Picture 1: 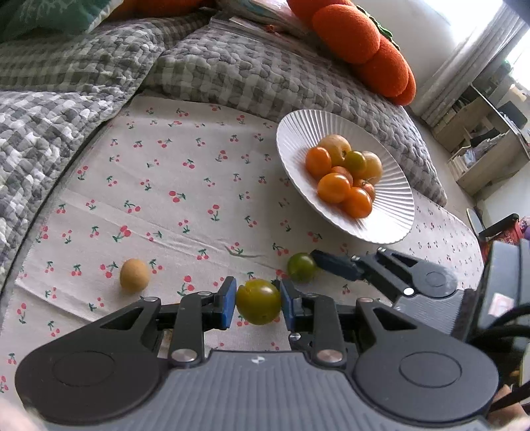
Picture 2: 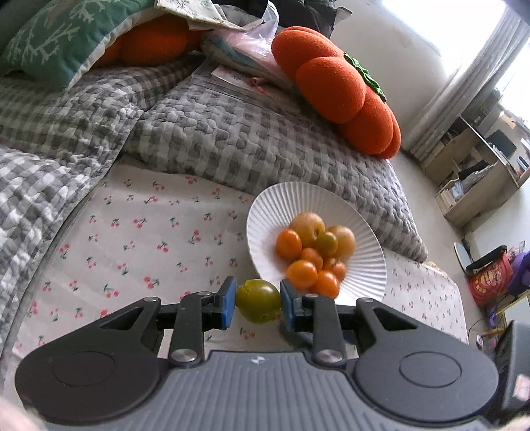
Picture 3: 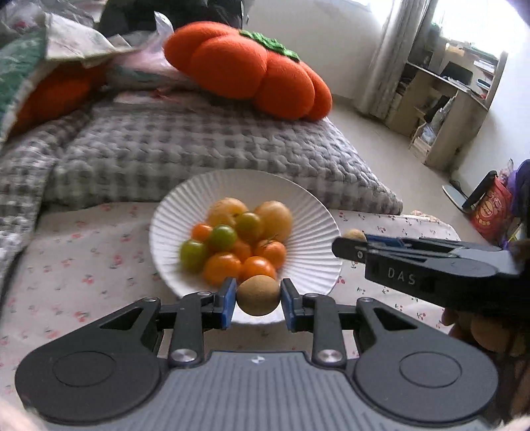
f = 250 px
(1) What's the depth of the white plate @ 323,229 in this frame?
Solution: approximately 292 millimetres
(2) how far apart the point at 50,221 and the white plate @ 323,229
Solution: approximately 378 millimetres
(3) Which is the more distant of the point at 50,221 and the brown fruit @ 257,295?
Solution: the point at 50,221
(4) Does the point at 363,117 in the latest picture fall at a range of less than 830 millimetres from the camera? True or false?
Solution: false
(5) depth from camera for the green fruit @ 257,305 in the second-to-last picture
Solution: approximately 135 millimetres
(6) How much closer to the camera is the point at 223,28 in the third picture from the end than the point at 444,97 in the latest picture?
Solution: 894 millimetres
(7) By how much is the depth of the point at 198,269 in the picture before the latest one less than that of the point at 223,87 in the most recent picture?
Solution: 79 millimetres
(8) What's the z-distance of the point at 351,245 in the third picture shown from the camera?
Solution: approximately 184 millimetres
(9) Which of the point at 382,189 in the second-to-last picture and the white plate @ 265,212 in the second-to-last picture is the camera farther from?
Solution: the point at 382,189 in the second-to-last picture
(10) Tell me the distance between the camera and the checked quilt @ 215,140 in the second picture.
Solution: approximately 322 millimetres
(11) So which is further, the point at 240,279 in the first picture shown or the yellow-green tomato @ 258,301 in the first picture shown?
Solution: the point at 240,279 in the first picture shown
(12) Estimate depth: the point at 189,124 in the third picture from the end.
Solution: approximately 285 millimetres
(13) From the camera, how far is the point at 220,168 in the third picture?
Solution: approximately 327 millimetres
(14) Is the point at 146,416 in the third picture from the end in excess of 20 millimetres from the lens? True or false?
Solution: true
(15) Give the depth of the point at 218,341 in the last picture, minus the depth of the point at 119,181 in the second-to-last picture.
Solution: -75 millimetres
